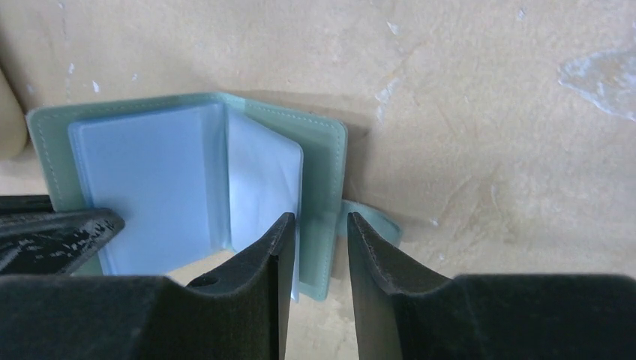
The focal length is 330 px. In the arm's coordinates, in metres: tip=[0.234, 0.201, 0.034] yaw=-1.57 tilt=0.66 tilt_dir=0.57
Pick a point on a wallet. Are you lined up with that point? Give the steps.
Wallet: at (193, 140)
Spot straight below the gripper: (333, 205)
Error right in the picture ≈ -0.068 m
Error up in the picture ≈ 0.031 m
Picture right, in the arm's axes = (cos(yaw), sin(yaw)) = (cos(-1.57), sin(-1.57)) = (0.001, -1.000)
Picture up, in the arm's axes = (-sin(yaw), cos(yaw)) = (1.000, 0.001)
Move = error right · picture right + error up · picture up = -0.068 · (0.001, -1.000) + 0.031 · (1.000, 0.001) = (0.031, 0.068) m
Goal = tip + move = (0.234, 0.201) + (0.031, 0.068) = (0.265, 0.269) m
Length of the move = √(0.031² + 0.068²) = 0.075 m
Lined up (within 0.02 m)? 0.075 ≥ 0.02, so no
